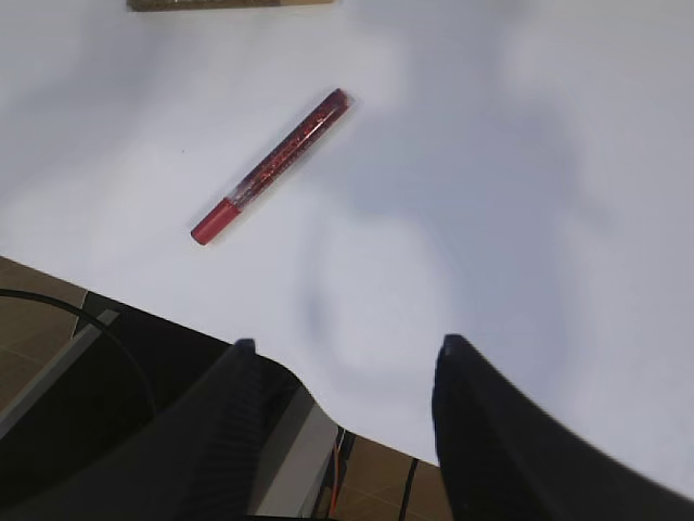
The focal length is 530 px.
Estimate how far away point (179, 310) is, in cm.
34.7
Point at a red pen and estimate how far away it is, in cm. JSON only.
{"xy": [336, 103], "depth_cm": 32.7}
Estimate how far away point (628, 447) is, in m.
0.33
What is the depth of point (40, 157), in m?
0.35
